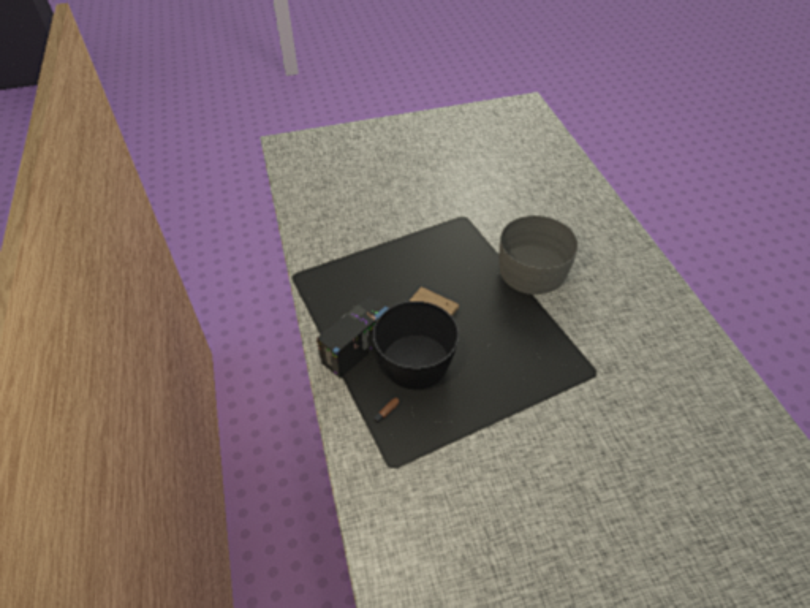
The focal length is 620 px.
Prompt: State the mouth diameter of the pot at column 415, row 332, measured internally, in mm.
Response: 127

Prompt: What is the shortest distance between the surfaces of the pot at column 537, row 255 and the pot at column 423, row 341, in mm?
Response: 167

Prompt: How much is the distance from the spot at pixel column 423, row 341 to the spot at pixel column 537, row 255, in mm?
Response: 294

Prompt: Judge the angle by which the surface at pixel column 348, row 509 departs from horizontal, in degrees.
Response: 0

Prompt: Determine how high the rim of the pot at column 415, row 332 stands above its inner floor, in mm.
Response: 72

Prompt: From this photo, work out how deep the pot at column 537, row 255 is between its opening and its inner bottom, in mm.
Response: 69

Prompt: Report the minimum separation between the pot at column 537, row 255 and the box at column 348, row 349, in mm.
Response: 232

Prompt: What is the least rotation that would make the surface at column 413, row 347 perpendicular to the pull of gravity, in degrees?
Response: 0

